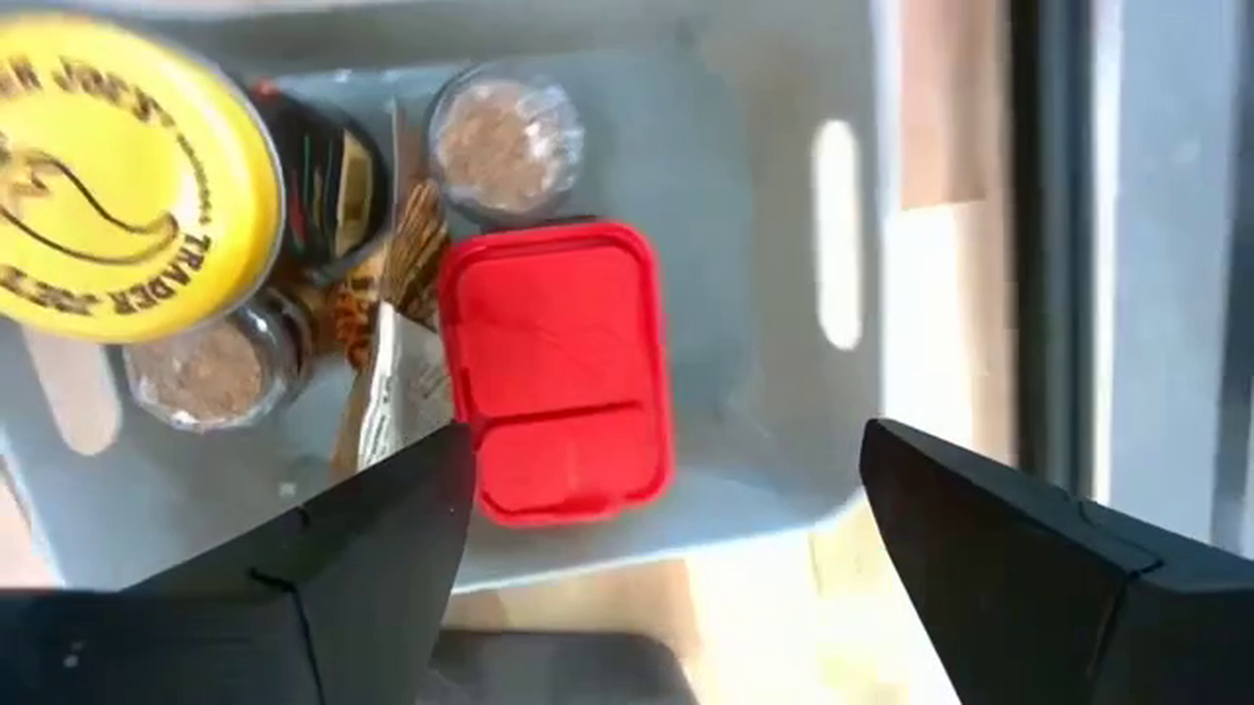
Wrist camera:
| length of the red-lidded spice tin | 0.066 m. |
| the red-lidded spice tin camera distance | 0.137 m. |
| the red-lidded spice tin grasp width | 0.046 m. |
